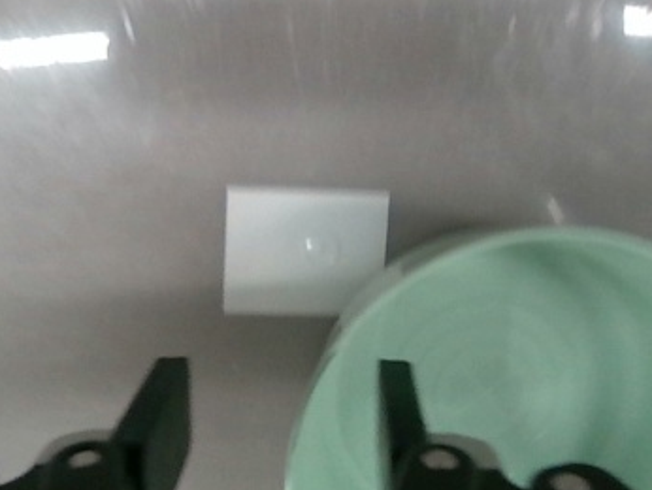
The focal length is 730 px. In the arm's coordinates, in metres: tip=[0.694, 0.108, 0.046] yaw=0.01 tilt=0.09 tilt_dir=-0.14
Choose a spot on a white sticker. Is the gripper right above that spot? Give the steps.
White sticker: at (304, 251)
Spot straight below the gripper: (275, 349)
Gap right in the image ≈ 0.009 m
Gap up in the image ≈ 0.029 m
Image right, in the arm's axes = (cos(yaw), sin(yaw)) = (cos(0.01), sin(0.01)) = (1.000, 0.010)
Image up, in the arm's axes = (-sin(yaw), cos(yaw)) = (-0.010, 1.000)
Move = gap right × image right + gap up × image up = 0.009 × (1.000, 0.010) + 0.029 × (-0.010, 1.000) = (0.009, 0.029) m
Target = tip + move = (0.694, 0.108) + (0.009, 0.029) = (0.703, 0.137) m
Length of the move = √(0.009² + 0.029²) = 0.030 m
Lined up (within 0.02 m)? 0.030 ≥ 0.02, so no
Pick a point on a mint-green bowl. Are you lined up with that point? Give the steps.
Mint-green bowl: at (564, 391)
Spot straight below the gripper: (275, 349)
Gap right in the image ≈ 0.089 m
Gap up in the image ≈ -0.019 m
Image right, in the arm's axes = (cos(yaw), sin(yaw)) = (cos(0.01), sin(0.01)) = (1.000, 0.010)
Image up, in the arm's axes = (-sin(yaw), cos(yaw)) = (-0.010, 1.000)
Move = gap right × image right + gap up × image up = 0.089 × (1.000, 0.010) + (-0.019) × (-0.010, 1.000) = (0.089, -0.018) m
Target = tip + move = (0.694, 0.108) + (0.089, -0.018) = (0.783, 0.090) m
Length of the move = √(0.089² + (-0.018)²) = 0.091 m
Lined up (within 0.02 m)? 0.091 ≥ 0.02, so no
